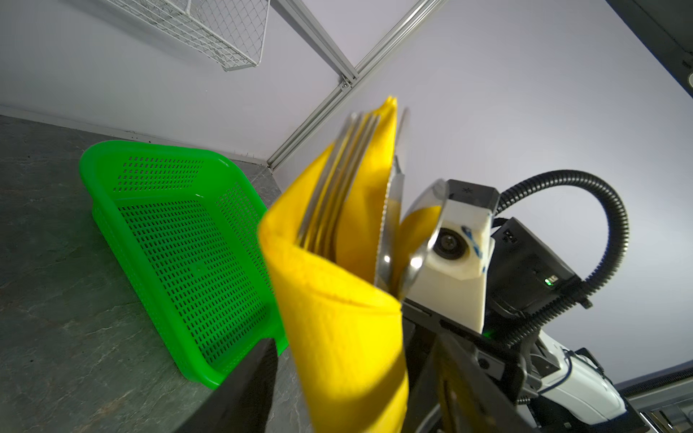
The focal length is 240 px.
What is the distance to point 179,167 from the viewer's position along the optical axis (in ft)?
1.459

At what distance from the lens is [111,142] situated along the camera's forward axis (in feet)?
1.117

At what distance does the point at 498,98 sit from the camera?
0.646 metres

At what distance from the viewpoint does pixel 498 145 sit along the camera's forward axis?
655 millimetres

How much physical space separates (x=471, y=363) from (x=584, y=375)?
0.363m

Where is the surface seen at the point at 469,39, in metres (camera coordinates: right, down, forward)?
(0.321, -0.438, 0.657)

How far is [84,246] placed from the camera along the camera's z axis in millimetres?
335

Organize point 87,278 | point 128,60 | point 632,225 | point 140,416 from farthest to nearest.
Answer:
point 632,225
point 128,60
point 87,278
point 140,416

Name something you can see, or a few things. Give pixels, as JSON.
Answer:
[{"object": "knife", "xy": [392, 224]}, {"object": "spoon", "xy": [414, 262]}, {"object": "fork", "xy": [338, 179]}]

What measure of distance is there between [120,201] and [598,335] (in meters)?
1.058

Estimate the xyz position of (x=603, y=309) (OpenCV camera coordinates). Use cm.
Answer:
(62.5, 22.3, 60.0)

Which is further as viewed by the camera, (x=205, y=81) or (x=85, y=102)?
(x=205, y=81)

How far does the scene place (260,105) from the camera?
0.655 meters

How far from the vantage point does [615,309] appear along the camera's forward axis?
0.591 meters

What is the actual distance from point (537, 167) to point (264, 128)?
76.3cm

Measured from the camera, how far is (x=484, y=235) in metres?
0.111

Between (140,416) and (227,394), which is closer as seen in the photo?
(227,394)

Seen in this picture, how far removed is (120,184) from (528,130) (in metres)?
0.869
